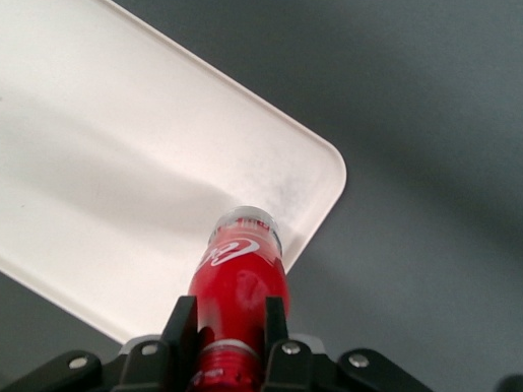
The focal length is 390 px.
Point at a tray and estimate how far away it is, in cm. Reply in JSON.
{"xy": [87, 150], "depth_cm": 36.0}
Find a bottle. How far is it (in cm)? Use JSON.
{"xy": [239, 272], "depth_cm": 17.5}
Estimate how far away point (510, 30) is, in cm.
34.8
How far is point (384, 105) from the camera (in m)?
0.356
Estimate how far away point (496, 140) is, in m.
0.361
